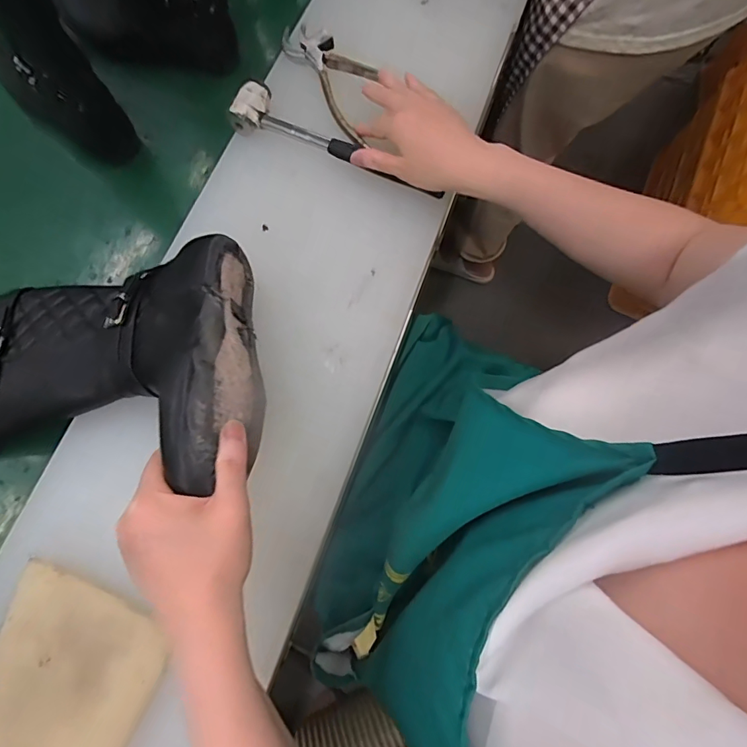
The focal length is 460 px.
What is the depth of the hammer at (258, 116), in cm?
47.8
